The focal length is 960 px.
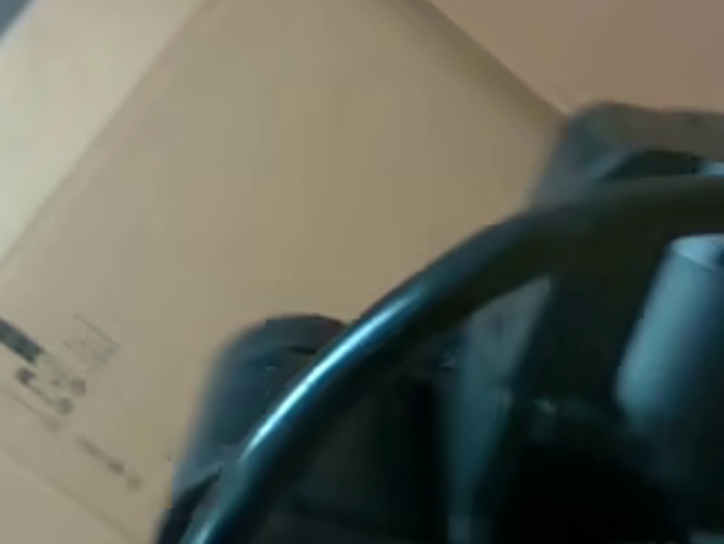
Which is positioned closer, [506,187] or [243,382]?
[243,382]

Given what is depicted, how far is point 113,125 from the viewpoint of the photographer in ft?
3.27

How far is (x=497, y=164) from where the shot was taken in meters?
1.11

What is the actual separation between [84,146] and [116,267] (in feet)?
0.44

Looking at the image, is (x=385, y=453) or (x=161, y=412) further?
(x=161, y=412)

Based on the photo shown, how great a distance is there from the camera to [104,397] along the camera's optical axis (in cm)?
94.2

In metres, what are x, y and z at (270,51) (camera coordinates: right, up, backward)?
(-0.103, 0.238, -1.055)

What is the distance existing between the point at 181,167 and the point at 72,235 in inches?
5.40

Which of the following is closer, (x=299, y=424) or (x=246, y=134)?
(x=299, y=424)

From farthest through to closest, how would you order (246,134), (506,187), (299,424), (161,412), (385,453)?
(506,187) → (246,134) → (161,412) → (385,453) → (299,424)

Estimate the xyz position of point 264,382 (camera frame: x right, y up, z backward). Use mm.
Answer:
(-24, -27, -229)

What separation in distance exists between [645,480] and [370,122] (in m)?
0.89

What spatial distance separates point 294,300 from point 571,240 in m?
0.93

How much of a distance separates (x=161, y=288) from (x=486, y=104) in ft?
1.35

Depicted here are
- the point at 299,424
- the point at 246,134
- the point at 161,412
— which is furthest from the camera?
the point at 246,134

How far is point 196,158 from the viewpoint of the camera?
3.328 feet

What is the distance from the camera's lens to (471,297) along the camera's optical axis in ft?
0.28

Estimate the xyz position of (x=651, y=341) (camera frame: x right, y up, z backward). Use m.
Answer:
(0.053, -0.014, -0.196)

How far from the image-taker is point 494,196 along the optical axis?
1103mm

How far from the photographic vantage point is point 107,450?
93.4cm

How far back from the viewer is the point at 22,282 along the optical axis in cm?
93.6

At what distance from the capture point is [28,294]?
936mm

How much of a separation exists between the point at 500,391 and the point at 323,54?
0.91 meters
